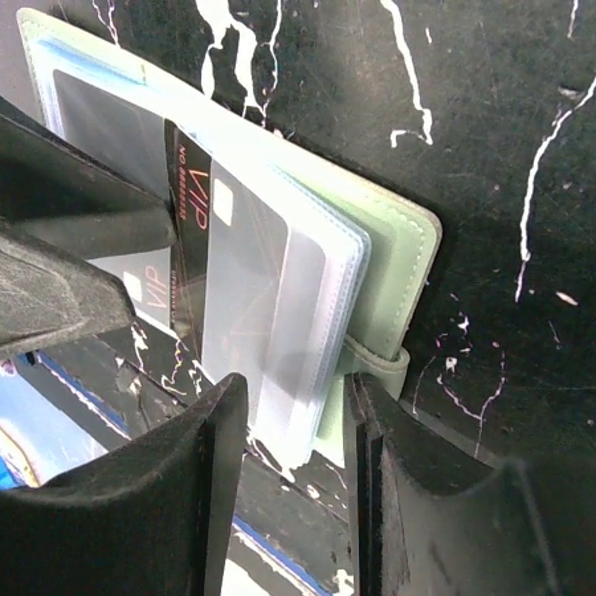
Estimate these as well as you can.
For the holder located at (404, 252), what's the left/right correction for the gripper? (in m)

Just about 0.027m right.

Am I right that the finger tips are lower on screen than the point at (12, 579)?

No.

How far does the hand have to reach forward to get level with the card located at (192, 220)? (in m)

0.043m along the approach axis.

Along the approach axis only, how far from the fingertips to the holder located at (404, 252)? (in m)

0.007m more.

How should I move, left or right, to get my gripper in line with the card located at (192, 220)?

Left for the card located at (192, 220).

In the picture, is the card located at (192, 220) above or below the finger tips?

In the picture, the card located at (192, 220) is above the finger tips.

